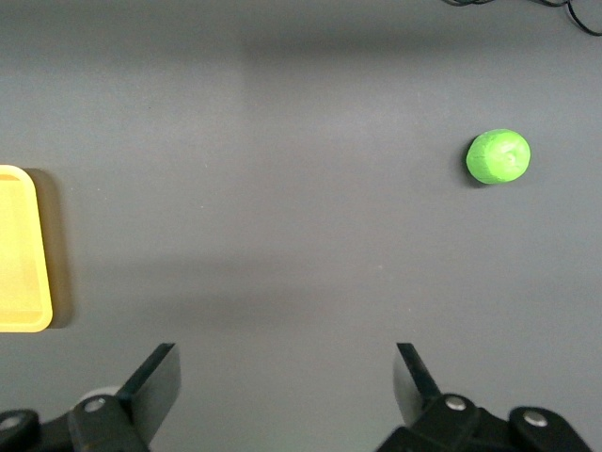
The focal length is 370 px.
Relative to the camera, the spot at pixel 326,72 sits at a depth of 20.3 inches.
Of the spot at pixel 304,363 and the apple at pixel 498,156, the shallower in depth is the apple at pixel 498,156.
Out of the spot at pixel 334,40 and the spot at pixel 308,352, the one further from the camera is the spot at pixel 308,352.
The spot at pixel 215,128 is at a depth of 21.1 inches.
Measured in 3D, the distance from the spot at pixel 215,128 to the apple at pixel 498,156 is 15.4 inches.
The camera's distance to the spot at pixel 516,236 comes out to 21.8 inches.
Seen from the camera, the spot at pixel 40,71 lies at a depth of 20.8 inches.
